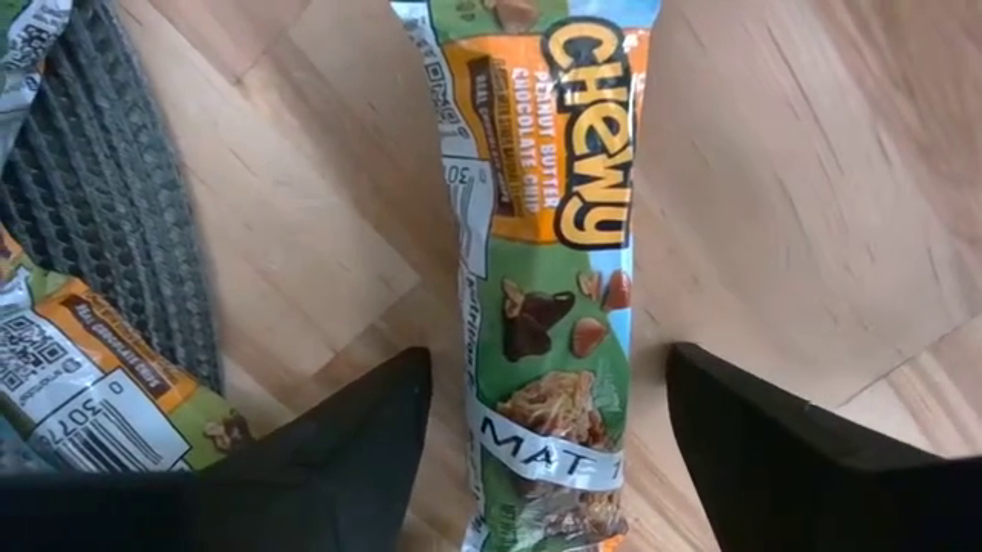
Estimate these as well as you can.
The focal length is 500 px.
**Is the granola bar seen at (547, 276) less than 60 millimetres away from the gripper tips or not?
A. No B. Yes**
B

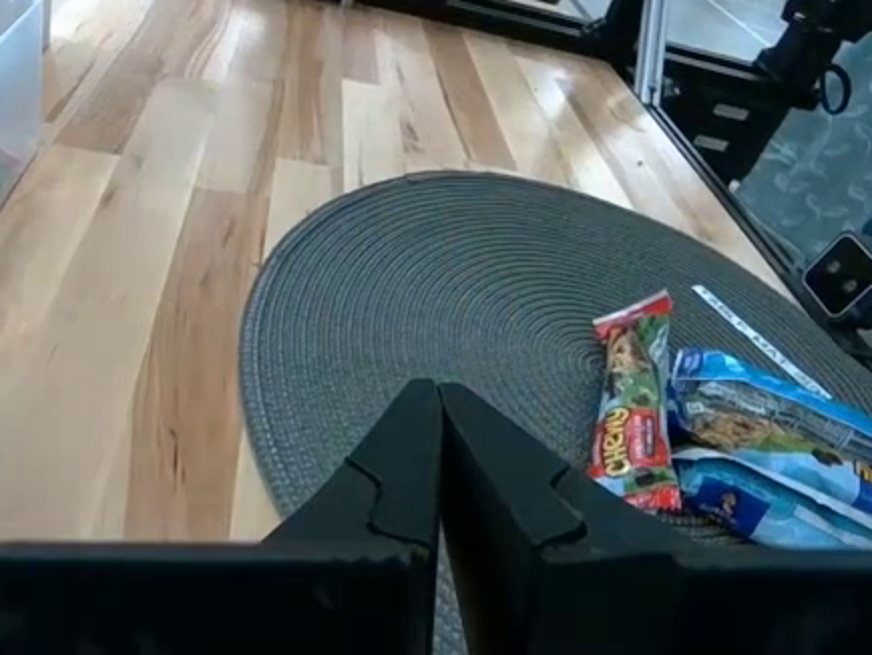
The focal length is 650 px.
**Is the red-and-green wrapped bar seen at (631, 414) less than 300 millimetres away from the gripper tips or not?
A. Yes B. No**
A

